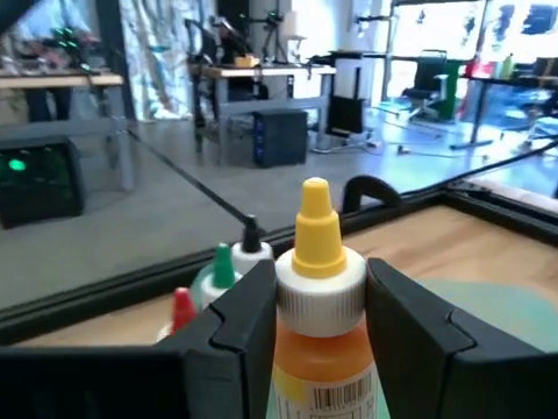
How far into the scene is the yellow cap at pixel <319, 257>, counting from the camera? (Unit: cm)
Around 9.8 centimetres.
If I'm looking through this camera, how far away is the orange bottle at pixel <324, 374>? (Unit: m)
I'd estimate 0.102 metres.
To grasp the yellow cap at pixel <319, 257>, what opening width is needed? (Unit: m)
Roughly 0.011 metres.
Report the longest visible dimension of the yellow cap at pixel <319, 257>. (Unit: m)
0.026 metres or so.
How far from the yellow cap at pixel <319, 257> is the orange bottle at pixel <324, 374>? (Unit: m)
approx 0.032 metres
